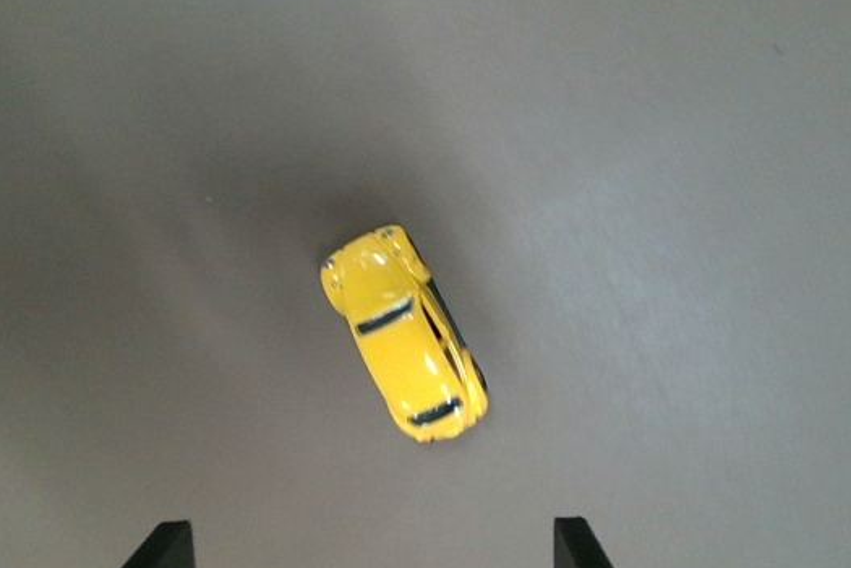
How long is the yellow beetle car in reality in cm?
I'd guess 9.8 cm.
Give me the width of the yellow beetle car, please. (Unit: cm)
It's about 4.2 cm across.
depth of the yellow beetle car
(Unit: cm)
It's roughly 27.1 cm from the lens.
